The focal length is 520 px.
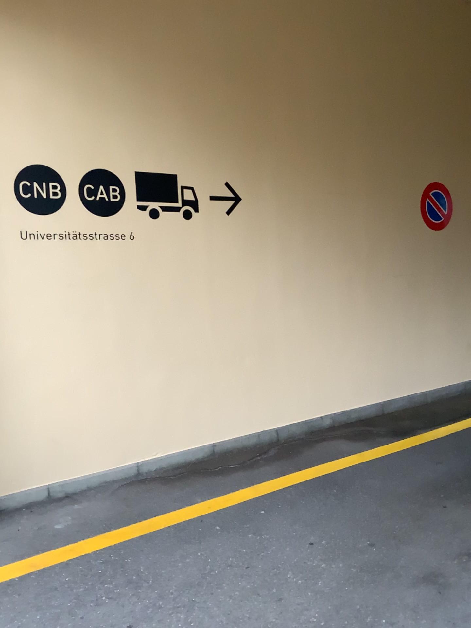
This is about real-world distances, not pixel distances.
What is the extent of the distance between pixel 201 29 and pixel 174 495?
3.44 metres

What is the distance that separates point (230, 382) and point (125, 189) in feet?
5.72

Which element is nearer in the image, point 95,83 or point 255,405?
point 95,83

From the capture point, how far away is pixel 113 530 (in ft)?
9.71

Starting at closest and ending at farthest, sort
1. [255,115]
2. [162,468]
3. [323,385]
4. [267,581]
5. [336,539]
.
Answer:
[267,581], [336,539], [162,468], [255,115], [323,385]

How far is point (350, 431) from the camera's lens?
179 inches

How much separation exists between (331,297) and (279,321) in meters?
0.62

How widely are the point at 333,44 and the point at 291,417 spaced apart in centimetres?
338

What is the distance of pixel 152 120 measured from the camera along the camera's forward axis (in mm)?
3820

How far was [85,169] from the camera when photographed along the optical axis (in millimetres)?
3580

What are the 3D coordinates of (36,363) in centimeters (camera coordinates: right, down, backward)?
(-132, 37, -345)

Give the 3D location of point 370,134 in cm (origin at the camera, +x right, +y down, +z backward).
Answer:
(130, -164, -493)

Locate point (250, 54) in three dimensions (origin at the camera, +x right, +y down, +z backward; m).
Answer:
(0.13, -2.07, -4.23)

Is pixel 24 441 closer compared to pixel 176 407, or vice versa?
pixel 24 441

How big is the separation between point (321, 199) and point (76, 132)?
220cm

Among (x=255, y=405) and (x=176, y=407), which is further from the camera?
(x=255, y=405)

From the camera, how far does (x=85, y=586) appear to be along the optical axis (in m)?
2.45

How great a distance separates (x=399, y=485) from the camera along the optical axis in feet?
11.1

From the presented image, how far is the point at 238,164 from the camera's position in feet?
13.9

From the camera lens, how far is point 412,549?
263cm

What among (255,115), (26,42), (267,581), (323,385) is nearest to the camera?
(267,581)

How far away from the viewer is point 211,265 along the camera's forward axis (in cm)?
414

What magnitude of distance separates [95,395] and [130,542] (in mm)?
1152
